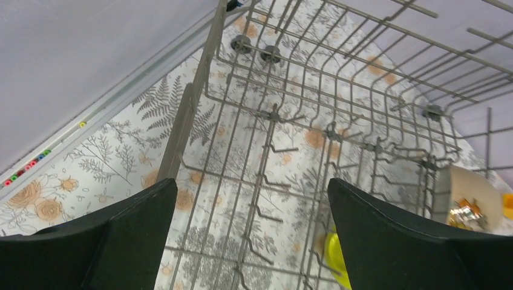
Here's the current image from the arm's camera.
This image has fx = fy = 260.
tool tip to the beige bowl at (462, 184) - 13.7 inches
fingertip distance (the yellow-green bowl at (334, 257)) - 11.9 inches
